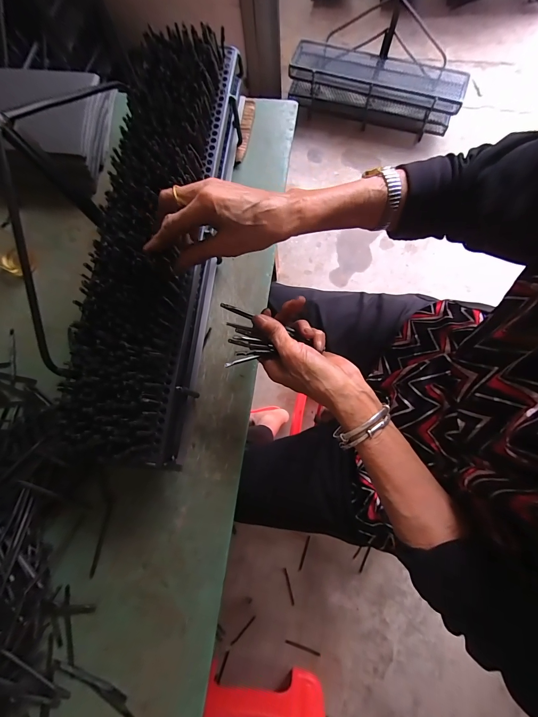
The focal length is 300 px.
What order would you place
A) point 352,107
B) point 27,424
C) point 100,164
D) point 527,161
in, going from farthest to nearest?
point 352,107 > point 100,164 > point 27,424 > point 527,161

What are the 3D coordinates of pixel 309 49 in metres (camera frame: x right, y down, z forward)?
(0.156, -1.201, 1.172)

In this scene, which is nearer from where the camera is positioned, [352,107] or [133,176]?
[133,176]

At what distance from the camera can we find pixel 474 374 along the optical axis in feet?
0.94

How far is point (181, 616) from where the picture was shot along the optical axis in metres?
0.39

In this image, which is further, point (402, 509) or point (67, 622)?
point (67, 622)

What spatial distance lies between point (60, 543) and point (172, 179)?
506 mm

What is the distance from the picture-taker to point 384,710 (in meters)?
0.86

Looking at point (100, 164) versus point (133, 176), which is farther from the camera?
point (100, 164)

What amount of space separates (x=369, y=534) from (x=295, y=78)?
153.8 cm

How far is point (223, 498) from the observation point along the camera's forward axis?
0.42 metres

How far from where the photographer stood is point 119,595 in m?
0.40

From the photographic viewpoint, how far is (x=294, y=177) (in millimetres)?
1256

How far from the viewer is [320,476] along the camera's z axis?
0.50 m

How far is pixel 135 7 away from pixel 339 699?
2476mm

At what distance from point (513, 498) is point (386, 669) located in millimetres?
1049

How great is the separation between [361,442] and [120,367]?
10.60 inches

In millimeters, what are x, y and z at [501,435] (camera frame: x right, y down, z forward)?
(179, 59, 232)

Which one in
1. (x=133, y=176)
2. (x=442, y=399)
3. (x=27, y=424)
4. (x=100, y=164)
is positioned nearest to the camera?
(x=442, y=399)

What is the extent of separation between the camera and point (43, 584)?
392mm

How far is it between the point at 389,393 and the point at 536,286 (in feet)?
0.65

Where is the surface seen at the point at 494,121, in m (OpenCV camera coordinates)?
(0.999, -1.051, 1.335)

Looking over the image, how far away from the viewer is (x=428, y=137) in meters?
1.22
